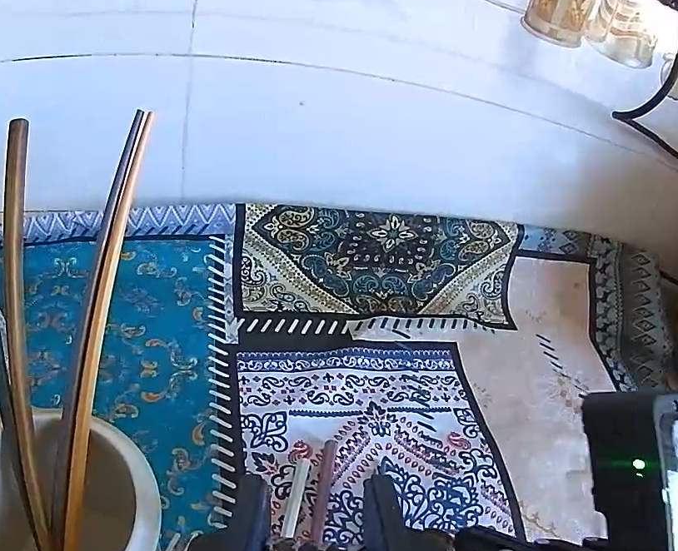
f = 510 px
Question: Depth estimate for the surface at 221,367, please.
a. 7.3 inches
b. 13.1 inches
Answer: b

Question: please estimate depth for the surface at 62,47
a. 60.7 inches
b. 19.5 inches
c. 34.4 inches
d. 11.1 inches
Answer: d

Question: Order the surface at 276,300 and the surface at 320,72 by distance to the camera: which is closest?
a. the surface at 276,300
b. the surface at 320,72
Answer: b

